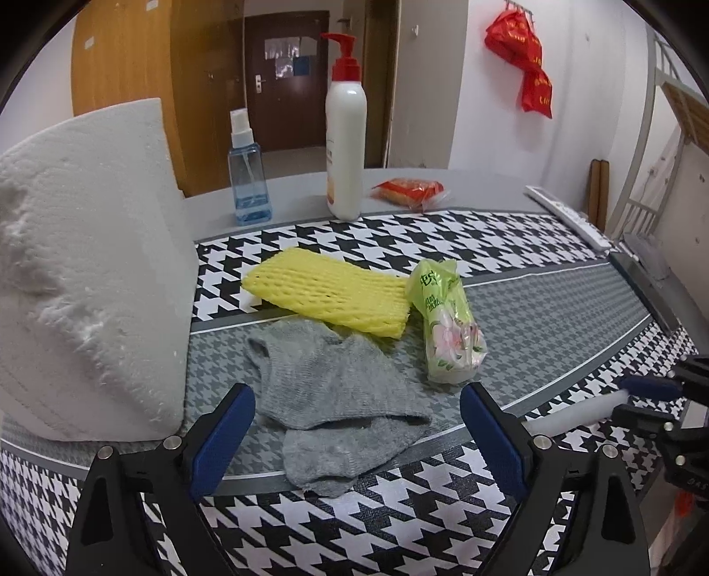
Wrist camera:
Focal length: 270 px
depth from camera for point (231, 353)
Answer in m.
Approximately 0.164 meters
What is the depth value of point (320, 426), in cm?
Approximately 12.5 centimeters
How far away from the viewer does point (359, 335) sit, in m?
Approximately 0.159 meters
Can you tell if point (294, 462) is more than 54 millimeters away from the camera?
Yep
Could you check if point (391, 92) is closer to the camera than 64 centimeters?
Nope
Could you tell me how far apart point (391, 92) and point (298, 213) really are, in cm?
Approximately 197.5 centimeters
